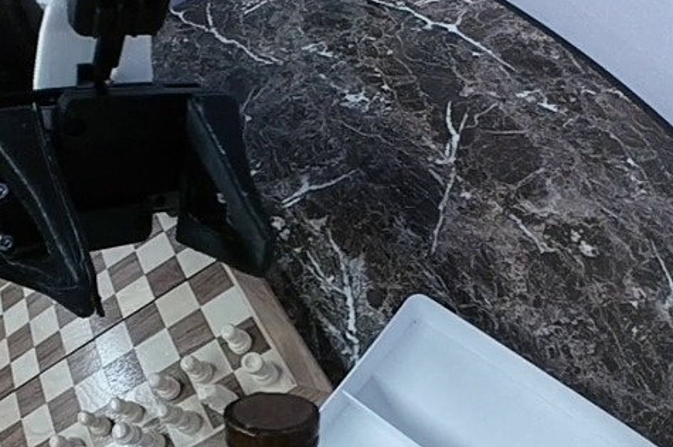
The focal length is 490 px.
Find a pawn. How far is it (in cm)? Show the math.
Position in the image: (235, 338)
Opposite edges: (223, 325), (248, 350)
Span in pixels = √((248 − 223)² + (350 − 325)²) = 35 px
Actual span ≈ 2.5 cm
Depth = focal length × actual span ÷ span in pixels = 490 × 2.5 ÷ 35 = 35.0 cm
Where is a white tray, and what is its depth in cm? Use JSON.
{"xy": [441, 409], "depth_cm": 29.9}
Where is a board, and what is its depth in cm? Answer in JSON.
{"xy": [47, 364], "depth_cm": 37.7}
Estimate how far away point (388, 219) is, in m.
0.383
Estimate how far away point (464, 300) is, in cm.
33.3
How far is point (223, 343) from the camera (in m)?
0.343
